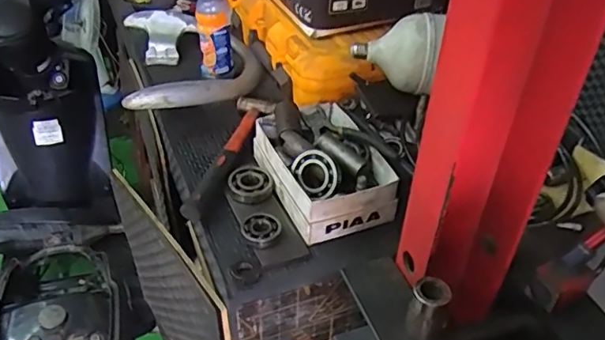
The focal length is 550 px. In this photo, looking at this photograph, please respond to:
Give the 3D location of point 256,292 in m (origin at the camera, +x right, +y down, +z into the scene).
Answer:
(-0.059, 0.155, 0.691)

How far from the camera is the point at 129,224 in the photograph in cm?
95.7

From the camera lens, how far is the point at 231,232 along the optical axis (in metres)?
0.79

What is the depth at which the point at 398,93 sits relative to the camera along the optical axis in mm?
898

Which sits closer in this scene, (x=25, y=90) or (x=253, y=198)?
(x=253, y=198)

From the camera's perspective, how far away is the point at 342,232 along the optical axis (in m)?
0.77

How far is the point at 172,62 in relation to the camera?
3.828 feet

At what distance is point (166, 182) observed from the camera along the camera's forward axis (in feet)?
3.34

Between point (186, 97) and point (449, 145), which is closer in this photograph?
point (449, 145)

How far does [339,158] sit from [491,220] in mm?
276

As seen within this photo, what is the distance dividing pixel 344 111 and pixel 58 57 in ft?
3.02

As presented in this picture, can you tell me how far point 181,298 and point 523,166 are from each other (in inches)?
22.18

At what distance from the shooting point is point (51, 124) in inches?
62.89

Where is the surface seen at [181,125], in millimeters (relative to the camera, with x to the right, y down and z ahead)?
(-227, -84, 1014)

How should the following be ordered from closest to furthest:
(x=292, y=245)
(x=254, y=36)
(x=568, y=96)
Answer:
(x=568, y=96) < (x=292, y=245) < (x=254, y=36)

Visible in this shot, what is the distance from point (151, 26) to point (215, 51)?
0.725 ft

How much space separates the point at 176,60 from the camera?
1.17 m

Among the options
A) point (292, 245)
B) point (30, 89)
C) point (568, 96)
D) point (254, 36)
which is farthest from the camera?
point (30, 89)

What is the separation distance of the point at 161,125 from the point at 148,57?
240 millimetres

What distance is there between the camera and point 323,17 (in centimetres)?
96.4

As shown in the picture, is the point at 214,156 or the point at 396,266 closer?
the point at 396,266

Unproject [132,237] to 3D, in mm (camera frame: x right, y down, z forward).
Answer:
(-309, 122, 973)

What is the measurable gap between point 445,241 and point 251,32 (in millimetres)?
724
